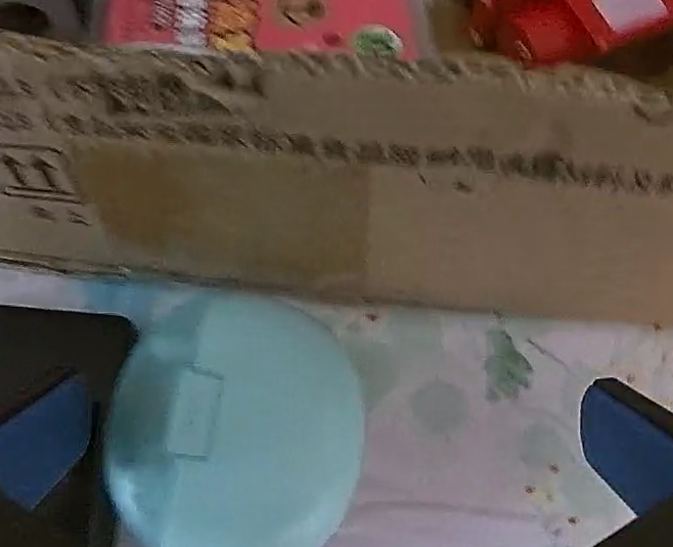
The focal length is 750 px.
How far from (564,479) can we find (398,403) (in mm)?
41

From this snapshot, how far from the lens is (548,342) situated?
172mm

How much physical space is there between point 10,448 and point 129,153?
0.178 ft

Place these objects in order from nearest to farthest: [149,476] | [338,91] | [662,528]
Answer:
1. [662,528]
2. [338,91]
3. [149,476]

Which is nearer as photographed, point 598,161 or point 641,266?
point 598,161

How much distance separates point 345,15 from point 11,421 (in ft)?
0.411

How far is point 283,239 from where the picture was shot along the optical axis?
0.485 ft

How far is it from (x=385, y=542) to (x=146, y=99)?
0.099 meters

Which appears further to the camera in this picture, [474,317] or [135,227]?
[474,317]

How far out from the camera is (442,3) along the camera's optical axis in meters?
0.194

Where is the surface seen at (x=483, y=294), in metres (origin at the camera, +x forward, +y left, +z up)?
(0.158, -0.031, -0.005)

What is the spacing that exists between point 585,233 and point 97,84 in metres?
0.088

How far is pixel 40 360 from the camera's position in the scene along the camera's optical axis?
6.25 inches

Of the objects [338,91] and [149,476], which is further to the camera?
[149,476]

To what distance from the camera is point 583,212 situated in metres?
0.126

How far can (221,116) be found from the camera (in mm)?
115

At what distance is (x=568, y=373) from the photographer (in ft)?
0.553

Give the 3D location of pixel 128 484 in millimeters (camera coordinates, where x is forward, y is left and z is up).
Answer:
(132, 38, -39)

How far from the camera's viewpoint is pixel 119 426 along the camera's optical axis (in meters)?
0.138

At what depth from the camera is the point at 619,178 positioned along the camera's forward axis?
0.384 ft

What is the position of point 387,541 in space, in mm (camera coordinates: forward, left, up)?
(152, -10, -56)

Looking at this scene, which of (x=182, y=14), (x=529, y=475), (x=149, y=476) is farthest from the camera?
(x=182, y=14)

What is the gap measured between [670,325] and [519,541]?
0.195 ft
